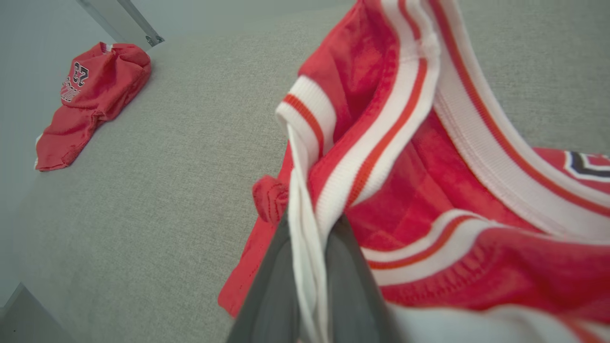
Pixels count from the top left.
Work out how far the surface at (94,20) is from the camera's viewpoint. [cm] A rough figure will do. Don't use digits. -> Seventy-one centimetres.
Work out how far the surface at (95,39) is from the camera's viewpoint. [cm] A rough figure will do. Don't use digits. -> Seventy-three centimetres.
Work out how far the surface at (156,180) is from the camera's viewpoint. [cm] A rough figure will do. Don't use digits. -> Twenty-four centimetres.
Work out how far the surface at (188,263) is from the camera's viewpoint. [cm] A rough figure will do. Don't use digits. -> Eighteen centimetres.
